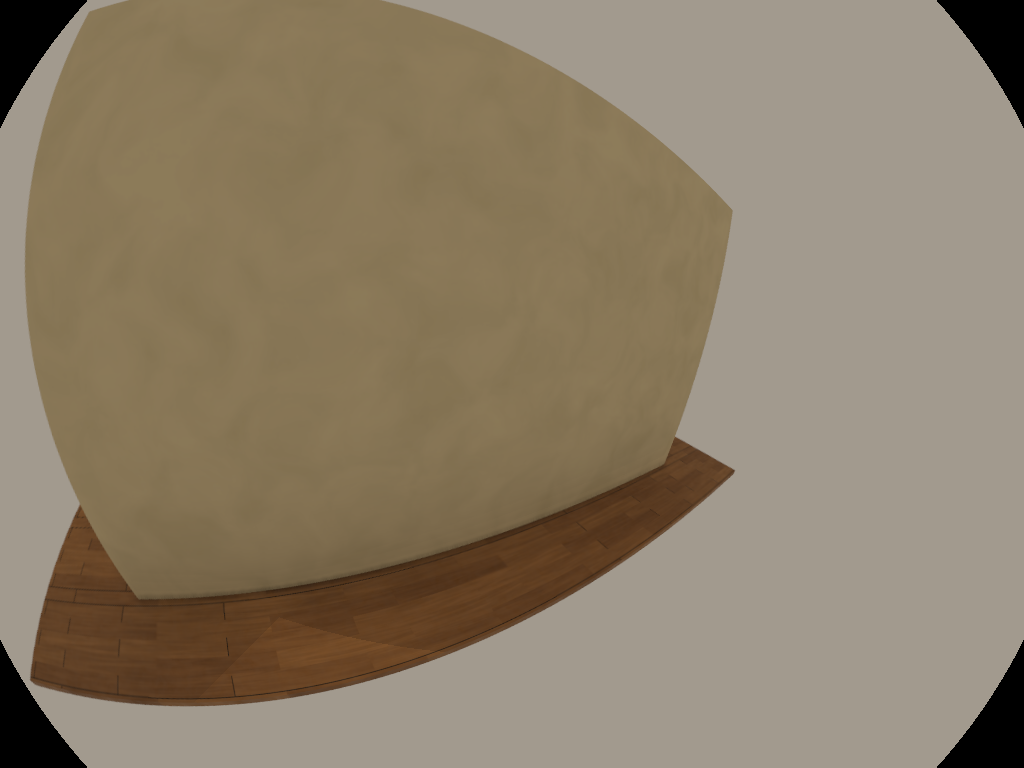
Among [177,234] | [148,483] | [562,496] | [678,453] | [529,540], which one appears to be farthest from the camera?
[678,453]

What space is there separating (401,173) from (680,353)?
8.270 ft

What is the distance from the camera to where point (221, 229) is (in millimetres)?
756

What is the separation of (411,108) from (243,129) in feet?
1.996

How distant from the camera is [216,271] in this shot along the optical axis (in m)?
0.798

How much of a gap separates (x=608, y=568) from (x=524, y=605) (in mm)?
650

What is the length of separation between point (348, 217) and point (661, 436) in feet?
10.071

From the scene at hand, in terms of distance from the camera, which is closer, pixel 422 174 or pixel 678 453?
pixel 422 174

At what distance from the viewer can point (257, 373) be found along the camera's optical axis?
100.6cm

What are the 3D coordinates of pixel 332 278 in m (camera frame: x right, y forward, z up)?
(-0.630, 1.060, 0.370)

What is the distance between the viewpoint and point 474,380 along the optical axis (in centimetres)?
158.4

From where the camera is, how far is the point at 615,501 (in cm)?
268.3

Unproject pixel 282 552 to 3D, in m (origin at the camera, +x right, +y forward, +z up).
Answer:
(-1.114, 1.277, -0.818)

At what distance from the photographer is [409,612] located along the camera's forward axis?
1.447m

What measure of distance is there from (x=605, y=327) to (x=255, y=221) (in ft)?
5.994

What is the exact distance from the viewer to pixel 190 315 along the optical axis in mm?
785

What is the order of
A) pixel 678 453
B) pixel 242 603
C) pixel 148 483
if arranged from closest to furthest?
pixel 148 483 < pixel 242 603 < pixel 678 453

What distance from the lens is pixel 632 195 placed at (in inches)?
67.67

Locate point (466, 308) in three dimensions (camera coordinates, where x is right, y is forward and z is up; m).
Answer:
(-0.192, 1.421, 0.318)

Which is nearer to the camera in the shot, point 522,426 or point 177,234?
point 177,234

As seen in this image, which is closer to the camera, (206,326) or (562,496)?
(206,326)

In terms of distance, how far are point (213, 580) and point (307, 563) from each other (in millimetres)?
560

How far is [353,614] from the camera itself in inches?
52.74
